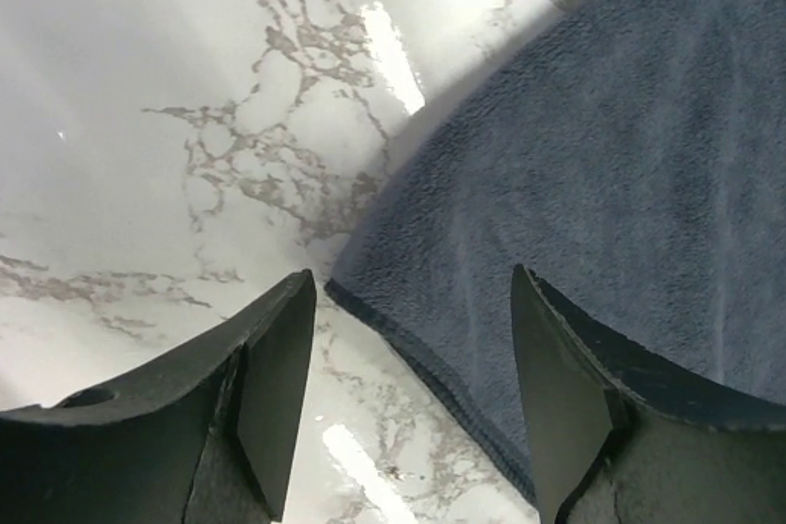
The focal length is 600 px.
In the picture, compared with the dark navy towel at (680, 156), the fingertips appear lower.
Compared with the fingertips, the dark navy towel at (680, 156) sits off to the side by 9.9 centimetres right.
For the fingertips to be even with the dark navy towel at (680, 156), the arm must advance 7.2 centimetres.
